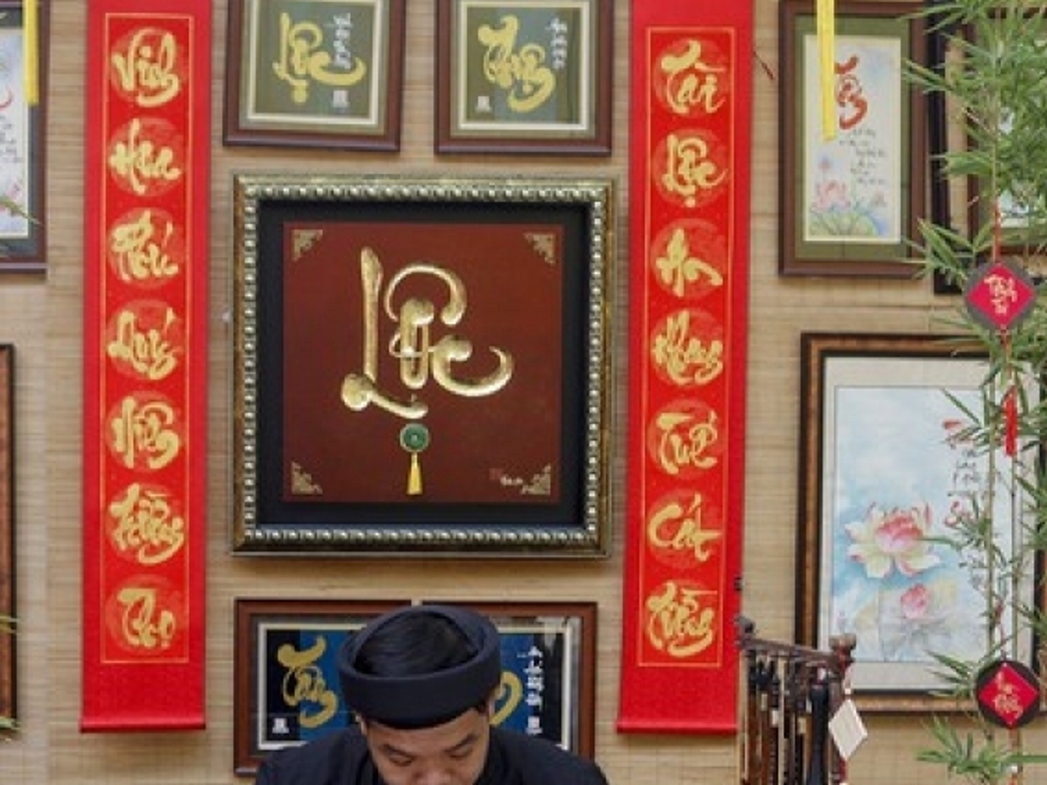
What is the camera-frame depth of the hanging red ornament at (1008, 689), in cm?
251.2
